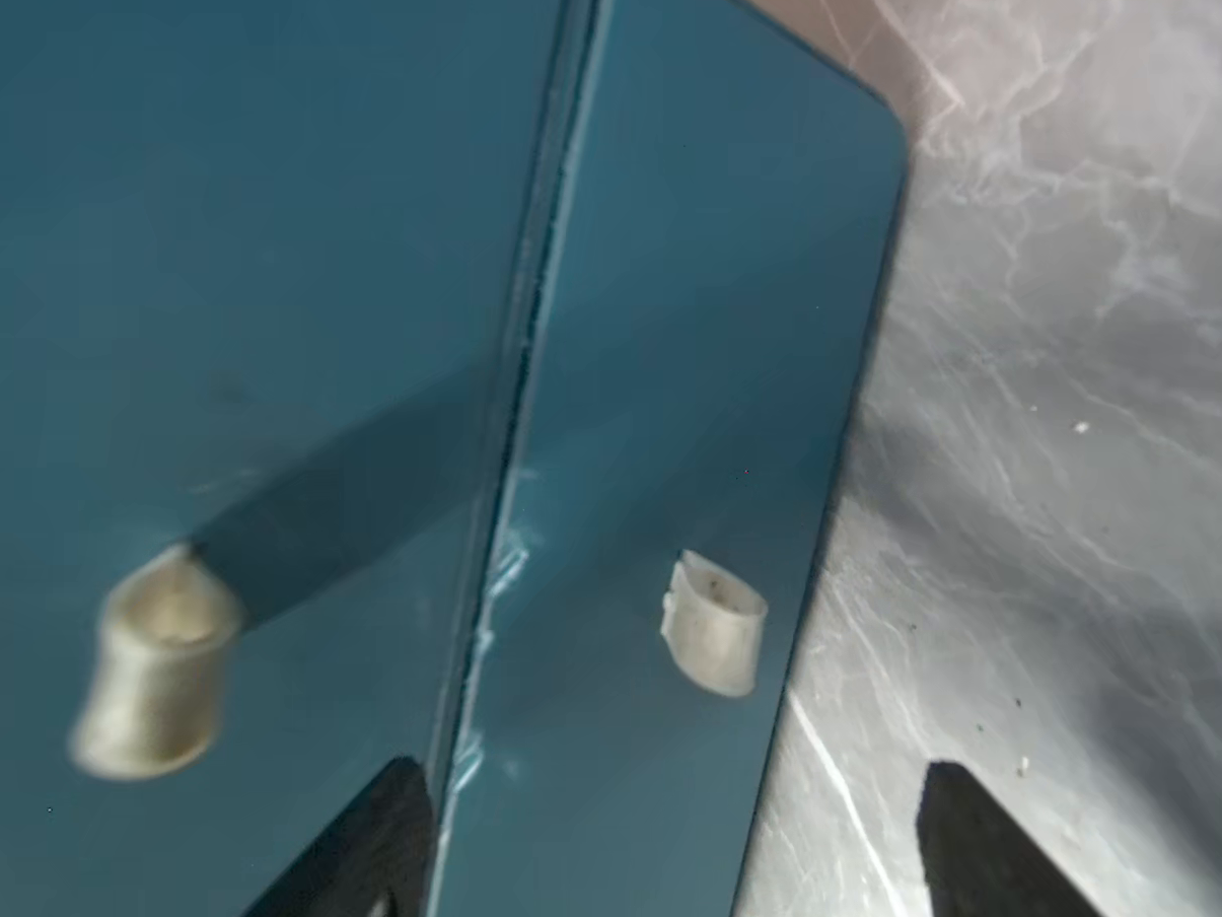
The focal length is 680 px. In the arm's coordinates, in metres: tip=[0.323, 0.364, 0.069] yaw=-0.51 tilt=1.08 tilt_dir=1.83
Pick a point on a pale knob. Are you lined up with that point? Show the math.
Pale knob: at (713, 624)
Spot straight below the gripper: (913, 748)
Offset right in the picture ≈ -0.004 m
Offset up in the picture ≈ 0.022 m
Picture right, in the arm's axes = (cos(yaw), sin(yaw)) = (cos(-0.51), sin(-0.51)) = (0.873, -0.488)
Picture up, in the arm's axes = (-sin(yaw), cos(yaw)) = (0.488, 0.873)
Move = offset right · picture right + offset up · picture up = -0.004 · (0.873, -0.488) + 0.022 · (0.488, 0.873) = (0.007, 0.021) m
Goal = tip + move = (0.323, 0.364) + (0.007, 0.021) = (0.330, 0.385) m
Length of the move = √(0.007² + 0.021²) = 0.022 m
Lined up (within 0.02 m)? 0.022 ≥ 0.02, so no
